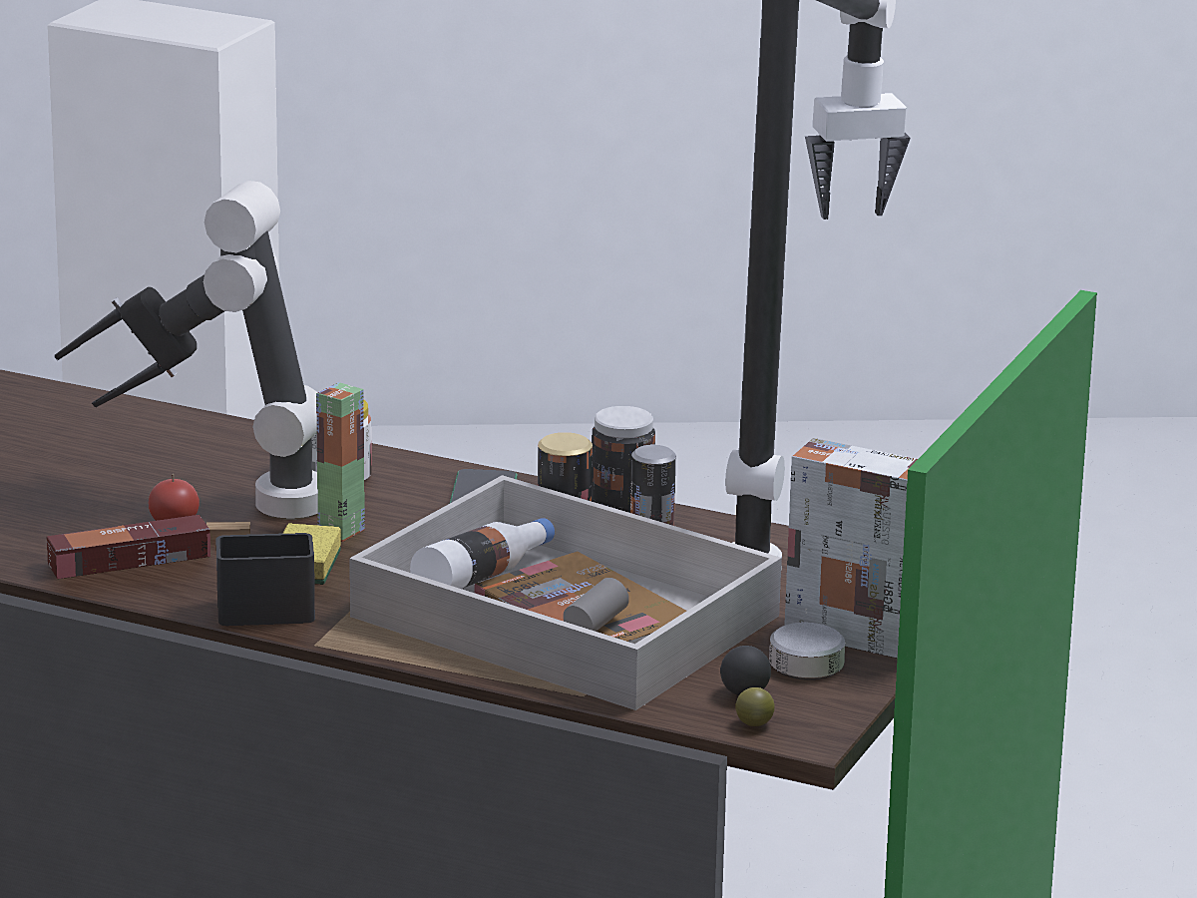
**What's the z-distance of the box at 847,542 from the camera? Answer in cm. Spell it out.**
Four hundred sixteen centimetres.

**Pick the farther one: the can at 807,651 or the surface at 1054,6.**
The surface at 1054,6.

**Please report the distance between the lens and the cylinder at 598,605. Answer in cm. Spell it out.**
Four hundred fourteen centimetres.

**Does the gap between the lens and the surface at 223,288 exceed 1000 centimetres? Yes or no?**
No.

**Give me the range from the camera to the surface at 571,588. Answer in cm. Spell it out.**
Four hundred twenty-seven centimetres.

